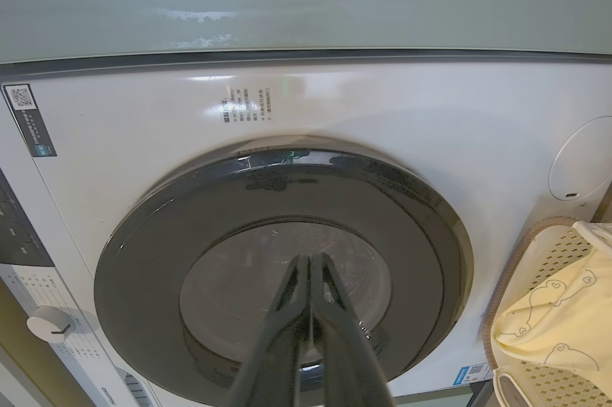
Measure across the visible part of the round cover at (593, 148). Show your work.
Real size ≈ 11.2 cm
Edge pixels: (566, 200), (611, 115)
Size in the image = sqrt((611 - 566)^2 + (200 - 115)^2) = 96 px
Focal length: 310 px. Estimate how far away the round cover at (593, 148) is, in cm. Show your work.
Distance = focal length * real size / size in the image = 310 * 11.2 / 96 = 36.2 cm
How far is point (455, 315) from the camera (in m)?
0.43
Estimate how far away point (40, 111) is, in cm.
26.3
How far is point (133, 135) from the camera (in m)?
0.28
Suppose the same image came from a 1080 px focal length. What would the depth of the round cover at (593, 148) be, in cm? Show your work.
Distance = focal length * real size / size in the image = 1080 * 11.2 / 96 = 126.0 cm
